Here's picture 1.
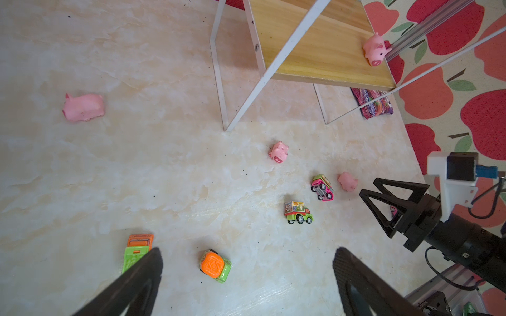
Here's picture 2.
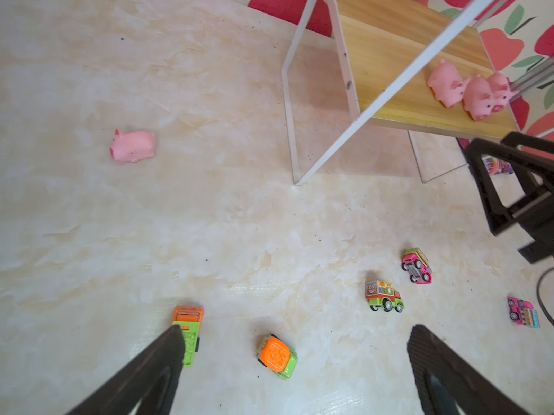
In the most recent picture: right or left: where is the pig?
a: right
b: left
a
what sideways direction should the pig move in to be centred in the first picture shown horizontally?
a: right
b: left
b
